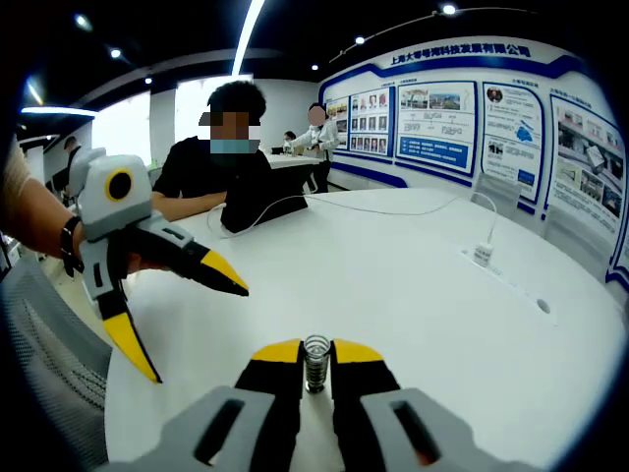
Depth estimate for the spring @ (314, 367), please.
0.113m.
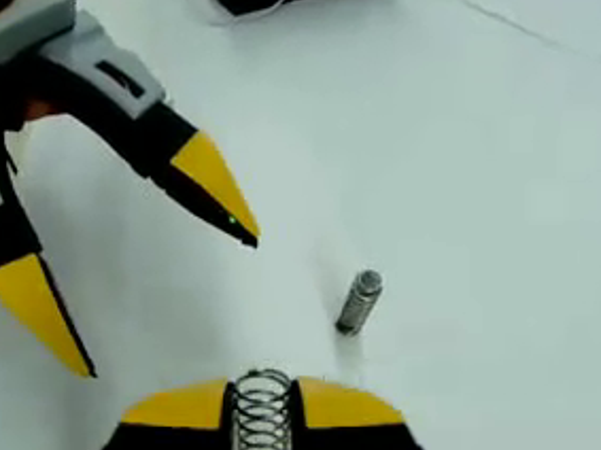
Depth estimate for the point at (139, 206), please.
0.292m.
